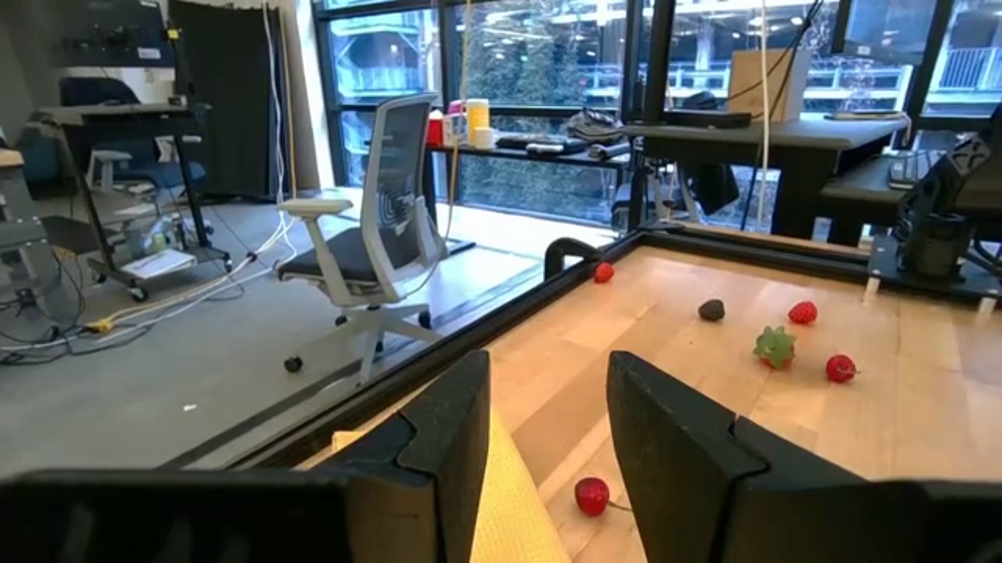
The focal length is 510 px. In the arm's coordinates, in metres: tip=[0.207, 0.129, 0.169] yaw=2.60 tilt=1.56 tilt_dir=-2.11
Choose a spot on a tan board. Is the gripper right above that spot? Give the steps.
Tan board: pixel (905, 423)
Where the gripper would land: below the picture
Error right in the picture ≈ 0.307 m
Error up in the picture ≈ 0.239 m
Picture right, in the arm's axes = (cos(yaw), sin(yaw)) = (cos(2.60), sin(2.60)) = (-0.857, 0.516)
Picture up, in the arm's axes = (-sin(yaw), cos(yaw)) = (-0.516, -0.857)
Move = error right * picture right + error up * picture up = 0.307 * (-0.857, 0.516) + 0.239 * (-0.516, -0.857) = (-0.386, -0.046) m
Goal = tip + move = (0.207, 0.129) + (-0.386, -0.046) = (-0.179, 0.083) m
Length of the move = sqrt((-0.386)^2 + (-0.046)^2) = 0.389 m
Lined up (within 0.02 m)? 0.389 >= 0.02, so no
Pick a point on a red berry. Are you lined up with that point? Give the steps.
Red berry: pixel (589, 490)
Where the gripper would land: below the picture
Error right in the picture ≈ 0.043 m
Error up in the picture ≈ 0.155 m
Picture right, in the arm's axes = (cos(yaw), sin(yaw)) = (cos(2.60), sin(2.60)) = (-0.857, 0.516)
Picture up, in the arm's axes = (-sin(yaw), cos(yaw)) = (-0.516, -0.857)
Move = error right * picture right + error up * picture up = 0.043 * (-0.857, 0.516) + 0.155 * (-0.516, -0.857) = (-0.117, -0.111) m
Goal = tip + move = (0.207, 0.129) + (-0.117, -0.111) = (0.090, 0.018) m
Length of the move = sqrt((-0.117)^2 + (-0.111)^2) = 0.161 m
Lined up (within 0.02 m)? 0.161 >= 0.02, so no
